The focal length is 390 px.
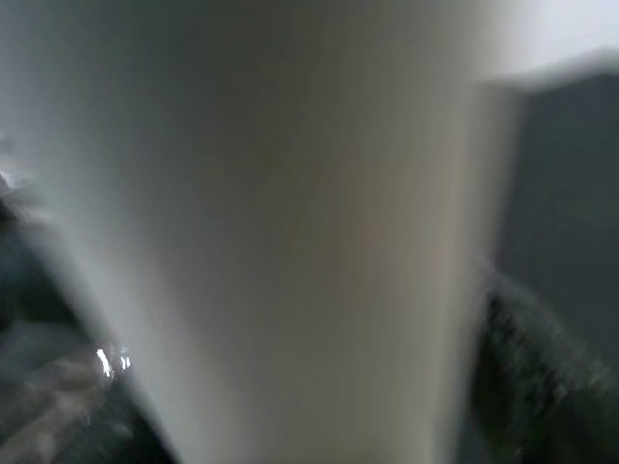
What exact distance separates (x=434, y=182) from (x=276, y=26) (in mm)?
33

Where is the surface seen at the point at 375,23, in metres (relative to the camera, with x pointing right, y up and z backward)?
(0.008, 0.024, -0.045)

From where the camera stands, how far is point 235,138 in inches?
1.77

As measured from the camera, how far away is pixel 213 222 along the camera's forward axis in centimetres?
4.9

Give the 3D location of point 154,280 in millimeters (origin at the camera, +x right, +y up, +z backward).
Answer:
(-21, -7, -53)

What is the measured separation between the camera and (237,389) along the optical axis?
0.191 ft

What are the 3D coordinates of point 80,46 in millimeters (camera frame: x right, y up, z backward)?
(-29, 23, -49)

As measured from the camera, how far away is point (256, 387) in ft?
0.191

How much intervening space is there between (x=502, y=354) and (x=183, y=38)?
0.064 metres

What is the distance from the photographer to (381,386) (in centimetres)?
6.1

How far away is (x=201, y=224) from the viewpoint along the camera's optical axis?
4.9 cm

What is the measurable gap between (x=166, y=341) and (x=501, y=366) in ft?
0.171

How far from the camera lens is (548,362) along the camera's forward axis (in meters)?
0.059

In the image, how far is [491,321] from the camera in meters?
0.067

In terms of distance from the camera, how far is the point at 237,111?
0.145ft

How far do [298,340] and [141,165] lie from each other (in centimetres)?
3.1

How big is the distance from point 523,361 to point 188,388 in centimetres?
5.2

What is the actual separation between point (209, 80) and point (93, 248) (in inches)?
1.13
